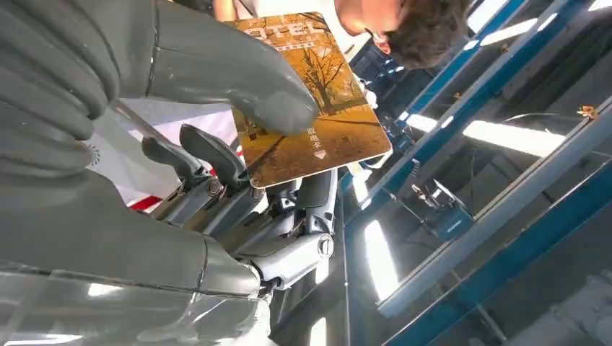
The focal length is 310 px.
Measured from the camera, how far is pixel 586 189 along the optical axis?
175.5cm

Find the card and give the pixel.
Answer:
(345,130)

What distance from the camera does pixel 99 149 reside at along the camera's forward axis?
127.7 centimetres

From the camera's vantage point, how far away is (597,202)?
5.788 ft

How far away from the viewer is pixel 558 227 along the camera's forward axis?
1825 millimetres

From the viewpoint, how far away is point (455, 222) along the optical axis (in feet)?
6.928

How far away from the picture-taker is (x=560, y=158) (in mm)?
2086
